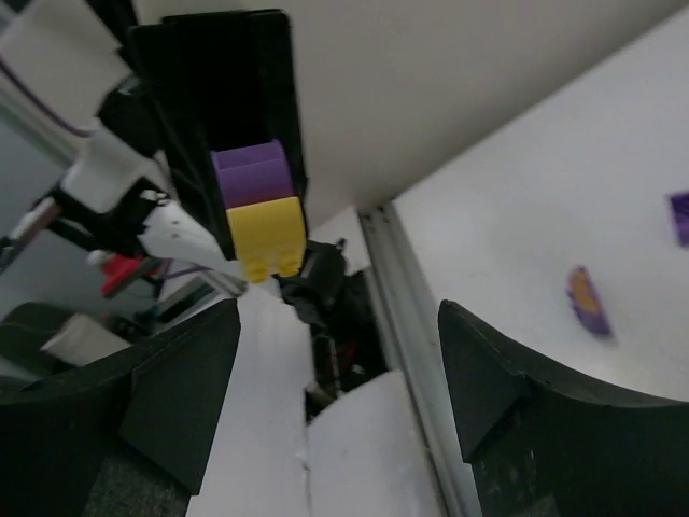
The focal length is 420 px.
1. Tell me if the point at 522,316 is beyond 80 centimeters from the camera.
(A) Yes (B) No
B
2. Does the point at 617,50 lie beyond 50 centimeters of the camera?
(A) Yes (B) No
A
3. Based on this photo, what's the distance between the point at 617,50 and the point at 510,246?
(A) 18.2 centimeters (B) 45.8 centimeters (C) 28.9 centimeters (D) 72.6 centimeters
B
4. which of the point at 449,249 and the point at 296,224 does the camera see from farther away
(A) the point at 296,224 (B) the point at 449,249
B
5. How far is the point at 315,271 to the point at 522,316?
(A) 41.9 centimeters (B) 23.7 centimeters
B
